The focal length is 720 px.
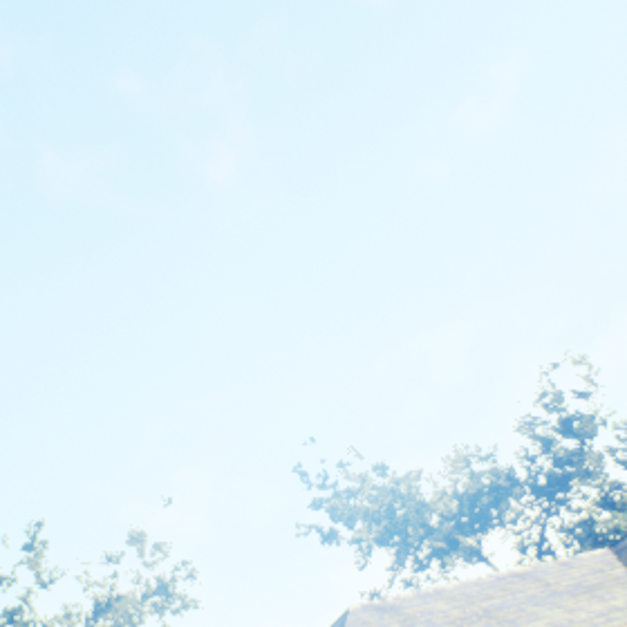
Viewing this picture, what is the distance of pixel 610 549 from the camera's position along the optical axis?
22579 mm

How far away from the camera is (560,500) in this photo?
3698 cm

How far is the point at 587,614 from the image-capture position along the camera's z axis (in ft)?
55.6

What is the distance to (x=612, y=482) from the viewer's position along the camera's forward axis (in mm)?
35948

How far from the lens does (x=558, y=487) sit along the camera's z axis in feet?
126

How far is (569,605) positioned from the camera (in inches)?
693

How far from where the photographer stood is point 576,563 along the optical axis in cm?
2131
